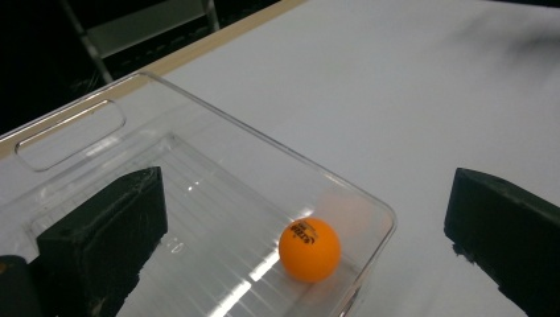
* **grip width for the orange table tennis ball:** 38 millimetres
